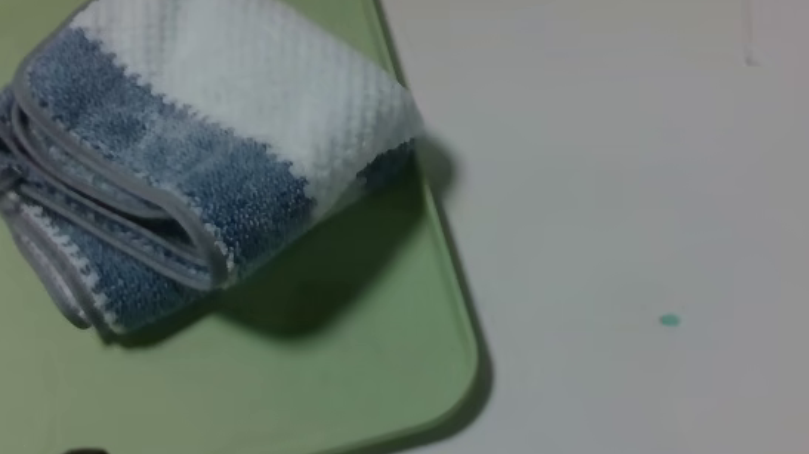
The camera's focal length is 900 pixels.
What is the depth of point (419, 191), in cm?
43.0
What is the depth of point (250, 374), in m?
0.382
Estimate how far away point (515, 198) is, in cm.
42.5
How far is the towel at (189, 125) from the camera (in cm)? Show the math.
Real size ≈ 16.6 cm
Opposite edges: (17, 243), (325, 33)
Size in the image = √((325 − 17)² + (243 − 33)²) = 373 px
Distance = focal length × real size / size in the image = 900 × 16.6 / 373 = 40.1 cm
